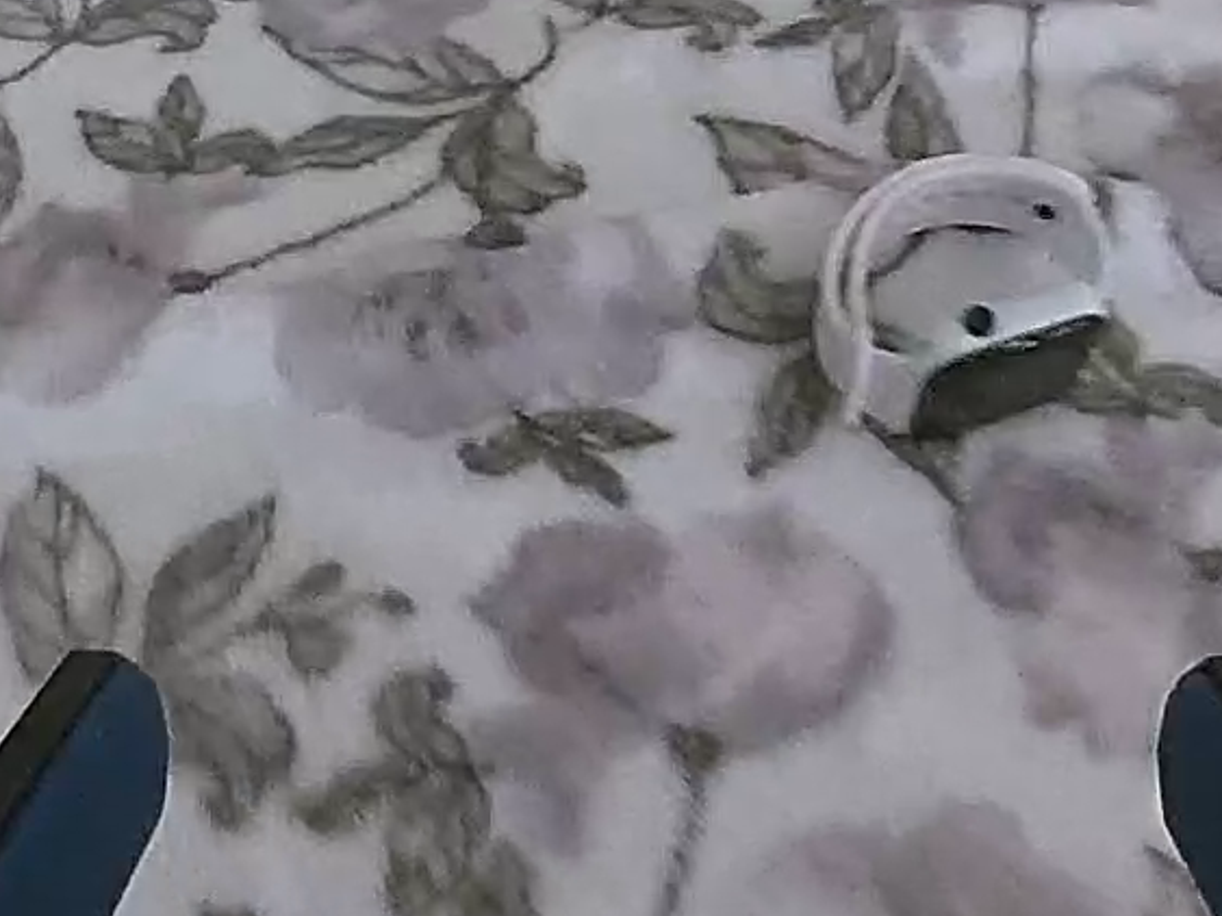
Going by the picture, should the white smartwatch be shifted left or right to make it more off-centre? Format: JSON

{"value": "right"}

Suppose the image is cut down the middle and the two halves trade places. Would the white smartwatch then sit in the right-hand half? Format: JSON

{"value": "no"}

